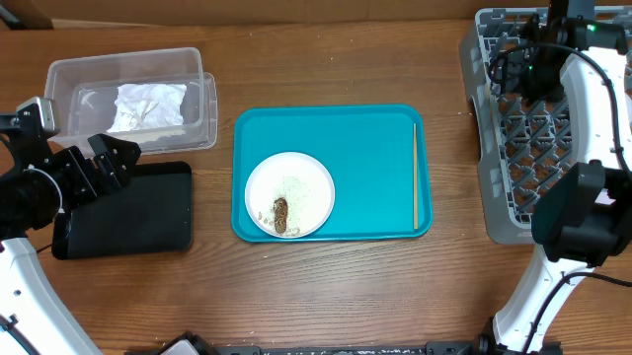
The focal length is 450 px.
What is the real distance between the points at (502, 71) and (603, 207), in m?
0.331
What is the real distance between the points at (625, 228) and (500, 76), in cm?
36.3
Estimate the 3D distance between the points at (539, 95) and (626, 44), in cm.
19.6
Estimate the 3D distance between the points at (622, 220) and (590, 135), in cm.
10.1
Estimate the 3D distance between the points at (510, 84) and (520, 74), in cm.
2.3
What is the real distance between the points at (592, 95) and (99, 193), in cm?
58.7
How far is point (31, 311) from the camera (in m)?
0.361
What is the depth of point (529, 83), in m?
0.739
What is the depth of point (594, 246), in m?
0.528
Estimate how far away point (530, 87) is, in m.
0.746
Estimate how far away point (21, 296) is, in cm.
36.1
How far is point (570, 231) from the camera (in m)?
0.524
